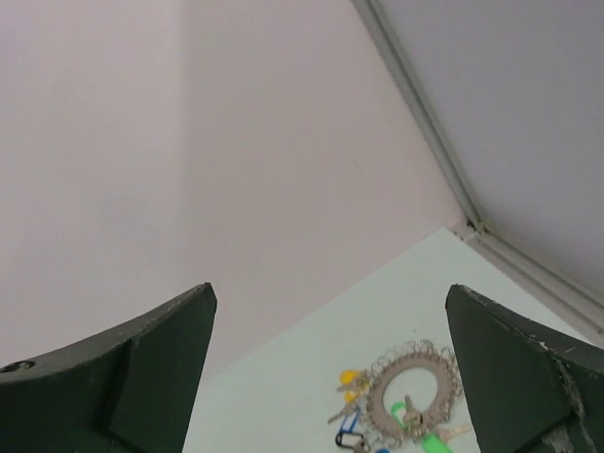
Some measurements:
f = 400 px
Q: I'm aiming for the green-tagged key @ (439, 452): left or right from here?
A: Easy: right.
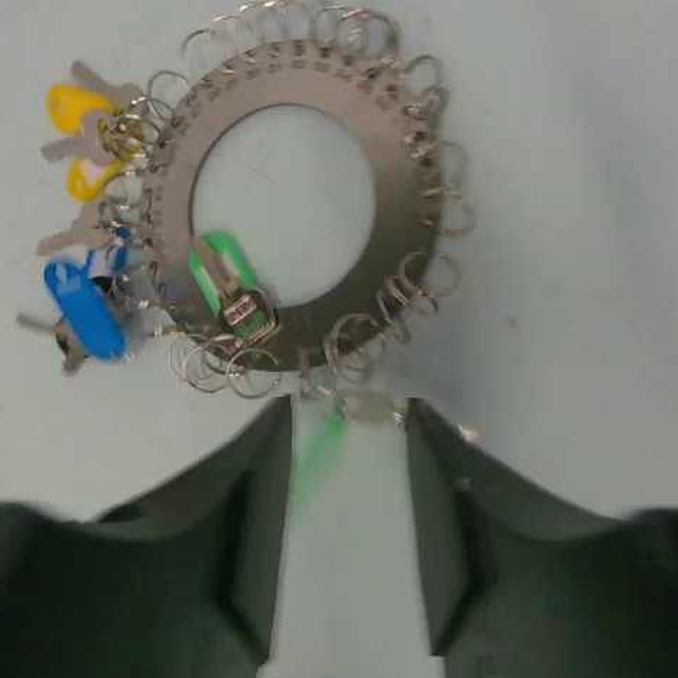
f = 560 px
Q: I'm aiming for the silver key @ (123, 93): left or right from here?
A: Easy: left.
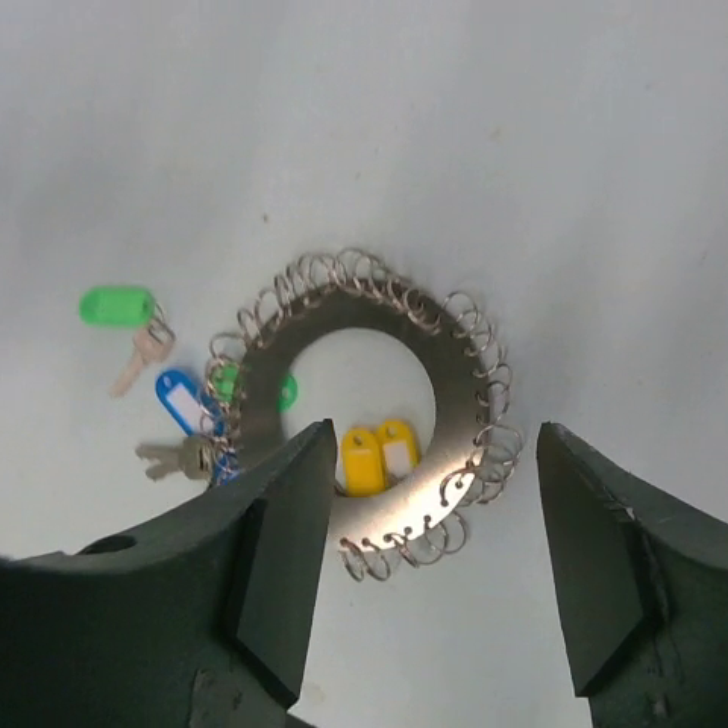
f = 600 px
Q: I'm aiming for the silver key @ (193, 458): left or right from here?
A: Easy: left.
